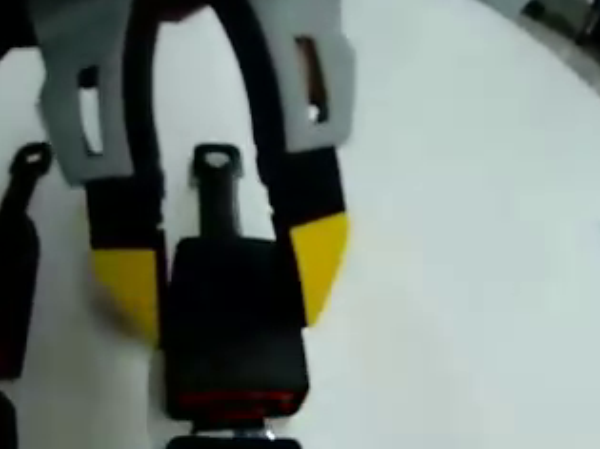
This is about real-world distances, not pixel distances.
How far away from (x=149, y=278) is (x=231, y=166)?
110mm

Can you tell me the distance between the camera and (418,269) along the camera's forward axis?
8.40 inches

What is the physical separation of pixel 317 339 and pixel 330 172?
0.080 metres

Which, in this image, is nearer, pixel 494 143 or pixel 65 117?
pixel 65 117

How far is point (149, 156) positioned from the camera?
116 mm

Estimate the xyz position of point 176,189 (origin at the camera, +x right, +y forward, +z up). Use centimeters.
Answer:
(-6.7, 21.3, 2.0)

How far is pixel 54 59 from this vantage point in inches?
3.57

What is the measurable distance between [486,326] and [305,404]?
114mm

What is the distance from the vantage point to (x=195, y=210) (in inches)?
8.07

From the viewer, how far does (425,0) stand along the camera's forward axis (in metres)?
0.808

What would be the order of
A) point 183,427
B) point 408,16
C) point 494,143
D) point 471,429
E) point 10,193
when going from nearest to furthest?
point 183,427, point 471,429, point 10,193, point 494,143, point 408,16

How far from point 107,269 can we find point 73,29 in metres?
0.076

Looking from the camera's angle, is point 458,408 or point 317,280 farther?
point 458,408

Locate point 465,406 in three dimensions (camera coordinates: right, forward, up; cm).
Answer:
(8.1, 16.4, -8.0)

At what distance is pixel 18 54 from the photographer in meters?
0.309

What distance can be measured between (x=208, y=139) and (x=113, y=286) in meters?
0.150

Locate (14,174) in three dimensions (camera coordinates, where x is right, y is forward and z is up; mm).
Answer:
(-160, 188, 36)

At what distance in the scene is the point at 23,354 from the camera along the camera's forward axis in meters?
0.126

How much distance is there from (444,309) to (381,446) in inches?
3.25

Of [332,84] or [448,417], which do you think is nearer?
[332,84]

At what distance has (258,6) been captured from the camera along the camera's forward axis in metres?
0.102

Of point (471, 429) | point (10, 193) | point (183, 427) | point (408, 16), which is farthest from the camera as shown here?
point (408, 16)

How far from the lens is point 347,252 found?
0.209 metres
